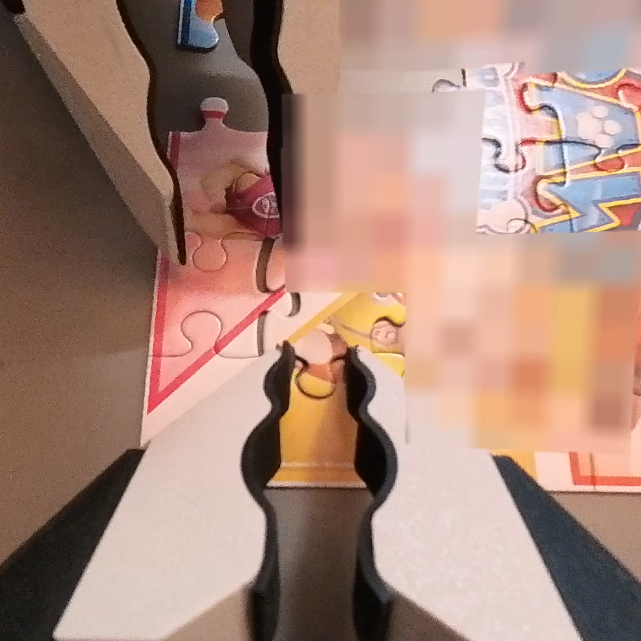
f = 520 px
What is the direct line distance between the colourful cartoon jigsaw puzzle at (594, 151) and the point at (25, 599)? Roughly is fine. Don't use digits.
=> Twenty centimetres
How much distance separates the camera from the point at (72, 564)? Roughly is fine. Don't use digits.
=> Seven centimetres
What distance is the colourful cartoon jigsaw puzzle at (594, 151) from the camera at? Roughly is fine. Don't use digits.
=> Nineteen centimetres
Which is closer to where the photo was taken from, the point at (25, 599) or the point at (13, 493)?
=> The point at (25, 599)
